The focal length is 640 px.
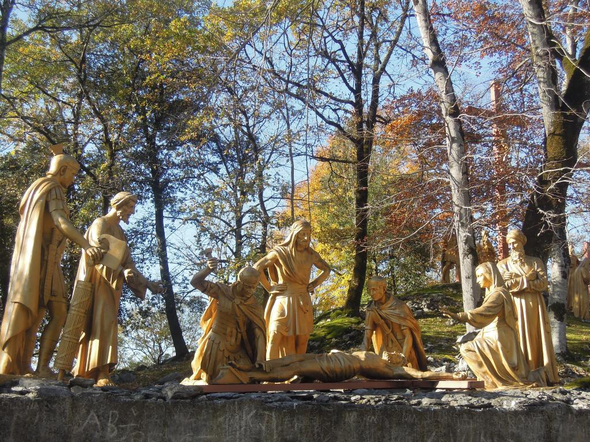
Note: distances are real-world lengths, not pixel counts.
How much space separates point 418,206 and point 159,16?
9.10 meters

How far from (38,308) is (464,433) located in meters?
4.65

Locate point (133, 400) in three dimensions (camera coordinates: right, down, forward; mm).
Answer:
(-1402, 1557, 5520)

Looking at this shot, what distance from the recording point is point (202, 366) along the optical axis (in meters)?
6.68

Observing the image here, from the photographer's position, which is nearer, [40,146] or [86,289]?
[86,289]

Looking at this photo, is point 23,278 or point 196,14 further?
point 196,14

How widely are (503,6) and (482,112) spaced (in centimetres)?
640

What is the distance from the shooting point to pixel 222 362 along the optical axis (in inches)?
265

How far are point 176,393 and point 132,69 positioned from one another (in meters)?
14.5

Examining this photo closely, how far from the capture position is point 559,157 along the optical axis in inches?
471

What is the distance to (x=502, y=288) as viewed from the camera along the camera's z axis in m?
8.30

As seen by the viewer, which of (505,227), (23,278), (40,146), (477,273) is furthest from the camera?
(40,146)

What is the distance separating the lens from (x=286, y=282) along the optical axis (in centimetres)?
927

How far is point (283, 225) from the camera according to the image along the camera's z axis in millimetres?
15539

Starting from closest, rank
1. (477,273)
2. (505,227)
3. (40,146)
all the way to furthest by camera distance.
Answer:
1. (477,273)
2. (505,227)
3. (40,146)

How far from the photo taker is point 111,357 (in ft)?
23.5

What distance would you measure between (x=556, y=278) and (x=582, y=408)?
6.35m

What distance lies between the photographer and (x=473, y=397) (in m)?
6.34

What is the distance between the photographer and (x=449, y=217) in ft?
54.0

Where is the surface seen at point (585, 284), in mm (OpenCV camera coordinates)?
(9255, 2013, 20297)

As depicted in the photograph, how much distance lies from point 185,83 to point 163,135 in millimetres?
6266

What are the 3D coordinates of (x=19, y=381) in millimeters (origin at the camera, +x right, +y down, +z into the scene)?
(-2485, 1454, 5746)

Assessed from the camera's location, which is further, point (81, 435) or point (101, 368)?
point (101, 368)
